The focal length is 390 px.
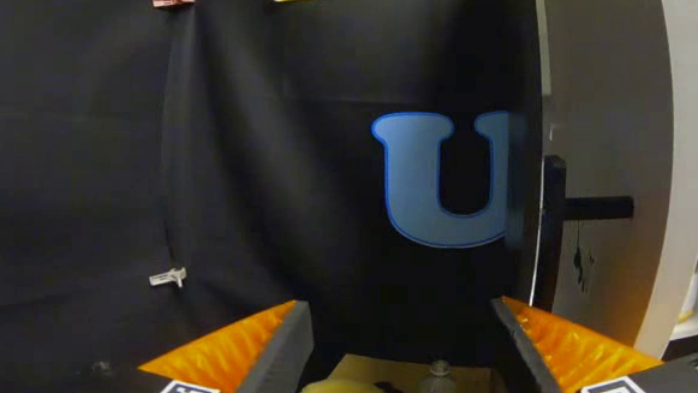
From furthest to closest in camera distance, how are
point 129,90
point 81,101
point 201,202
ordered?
point 201,202
point 129,90
point 81,101

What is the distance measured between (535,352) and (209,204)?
2.875 feet

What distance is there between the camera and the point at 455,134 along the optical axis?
2.532 feet

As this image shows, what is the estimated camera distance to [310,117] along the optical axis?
0.830 metres

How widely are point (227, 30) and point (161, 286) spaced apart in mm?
726

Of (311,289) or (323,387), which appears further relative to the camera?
(311,289)

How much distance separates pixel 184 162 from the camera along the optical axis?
863 millimetres

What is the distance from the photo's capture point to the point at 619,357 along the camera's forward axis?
8.7 cm

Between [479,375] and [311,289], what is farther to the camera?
[311,289]

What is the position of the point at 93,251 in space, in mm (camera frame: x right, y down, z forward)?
(-527, 159, 662)

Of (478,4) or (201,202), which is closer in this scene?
(478,4)

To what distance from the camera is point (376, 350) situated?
93.0 centimetres

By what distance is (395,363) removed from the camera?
2.993ft

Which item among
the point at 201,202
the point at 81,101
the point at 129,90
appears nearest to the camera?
the point at 81,101

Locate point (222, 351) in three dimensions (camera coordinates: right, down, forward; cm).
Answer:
(-4.3, 6.0, 11.4)

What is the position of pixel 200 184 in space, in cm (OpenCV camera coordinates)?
(-35.9, -1.9, 88.0)

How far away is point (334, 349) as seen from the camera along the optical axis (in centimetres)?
94.4

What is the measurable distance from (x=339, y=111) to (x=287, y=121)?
0.122m

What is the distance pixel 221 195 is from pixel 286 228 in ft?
0.589

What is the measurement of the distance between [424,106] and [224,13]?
1.858ft

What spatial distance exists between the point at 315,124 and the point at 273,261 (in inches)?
15.00

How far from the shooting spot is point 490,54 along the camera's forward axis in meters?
0.710

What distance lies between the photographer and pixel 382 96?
0.789 m
